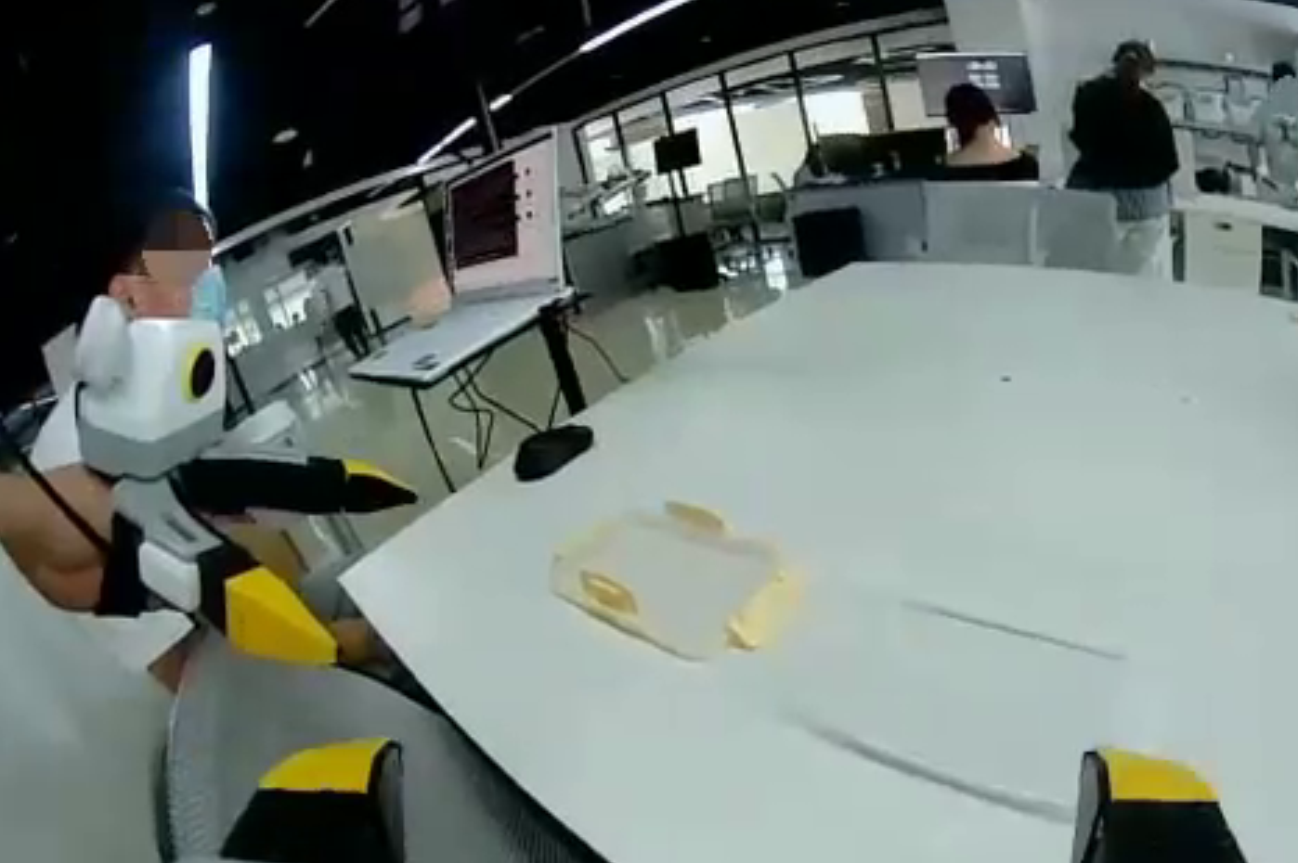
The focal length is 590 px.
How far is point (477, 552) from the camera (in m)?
0.52
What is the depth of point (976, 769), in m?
0.24
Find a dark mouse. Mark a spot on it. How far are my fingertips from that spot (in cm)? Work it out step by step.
Where the fingertips would meet: at (779, 706), depth ≈ 12.8 cm
Dark mouse: at (555, 446), depth ≈ 63.8 cm
Ahead = object depth - fingertip depth = 63.8 - 12.8 = 51.0 cm
Right of the fingertips ≈ -20.8 cm
Down from the fingertips ≈ -7.9 cm
Straight-line distance = sqrt(ahead^2 + right^2 + down^2) = sqrt(51.0^2 + (-20.8)^2 + (-7.9)^2) = 55.6 cm
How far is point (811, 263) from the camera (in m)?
4.59
